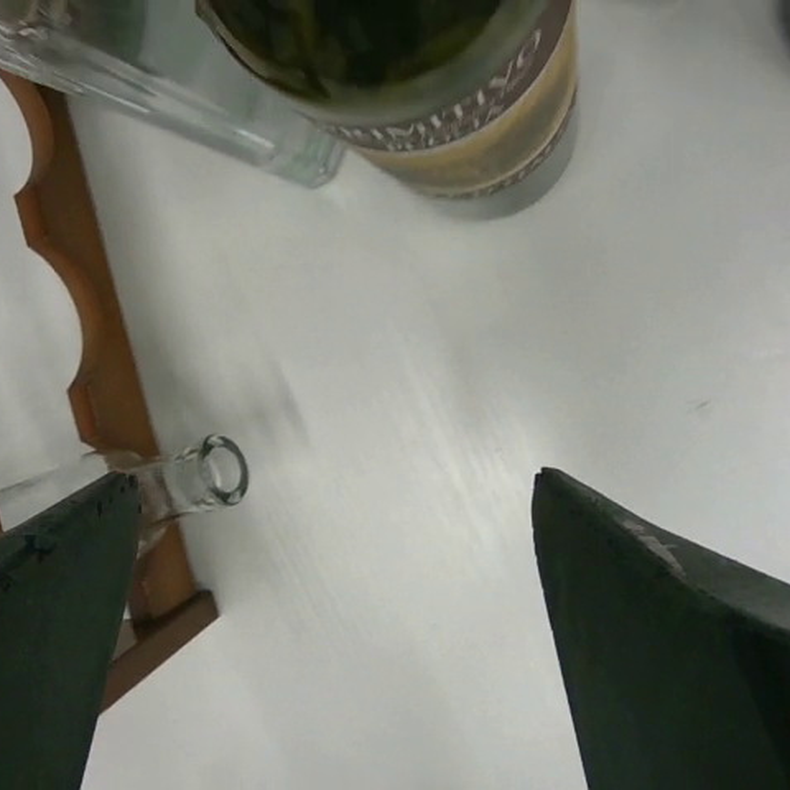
Measured from the fingertips, the wine bottle at (435, 81) is 3 inches away.
Right now, the tan label at (463, 152) is 4 inches from the gripper tips.
